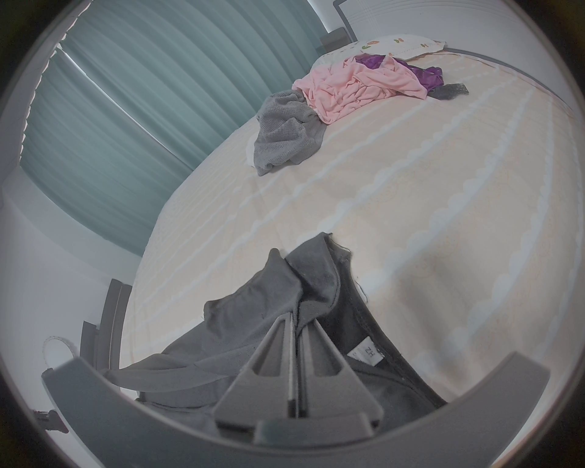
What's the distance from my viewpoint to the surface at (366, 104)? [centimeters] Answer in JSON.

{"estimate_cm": 26.0}

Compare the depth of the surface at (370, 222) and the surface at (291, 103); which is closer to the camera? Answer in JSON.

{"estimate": "surface at (370, 222)"}

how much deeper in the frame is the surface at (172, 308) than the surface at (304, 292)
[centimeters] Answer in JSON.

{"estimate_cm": 13.7}

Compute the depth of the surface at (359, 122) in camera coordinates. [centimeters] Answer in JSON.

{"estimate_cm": 23.9}

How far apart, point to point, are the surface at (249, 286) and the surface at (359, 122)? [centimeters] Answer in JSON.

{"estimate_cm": 32.0}

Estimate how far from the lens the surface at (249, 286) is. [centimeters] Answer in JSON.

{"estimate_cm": 16.4}

